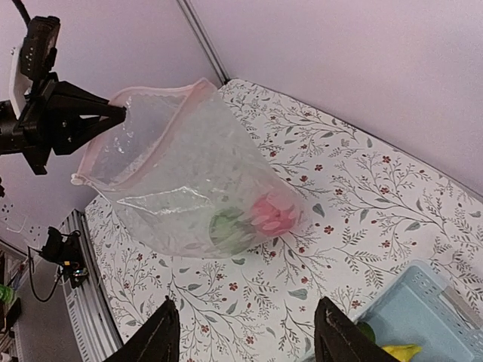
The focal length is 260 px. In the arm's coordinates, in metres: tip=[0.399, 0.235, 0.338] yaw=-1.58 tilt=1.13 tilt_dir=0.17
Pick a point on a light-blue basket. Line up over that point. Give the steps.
Light-blue basket: pixel (418, 309)
Spot straight below the gripper: (321, 333)
Error right in the picture ≈ 0.159 m
Error up in the picture ≈ 0.002 m
Picture right, in the arm's axes = (cos(yaw), sin(yaw)) = (cos(-1.58), sin(-1.58)) = (-0.009, -1.000)
Picture up, in the arm's axes = (-sin(yaw), cos(yaw)) = (1.000, -0.009)
Move = error right * picture right + error up * picture up = 0.159 * (-0.009, -1.000) + 0.002 * (1.000, -0.009) = (0.001, -0.159) m
New position = tip + move = (0.399, 0.235) + (0.001, -0.159) = (0.400, 0.076) m
Length of the move = sqrt(0.001^2 + (-0.159)^2) = 0.159 m
Lined up to begin with (within 0.02 m)? 0.159 >= 0.02, so no
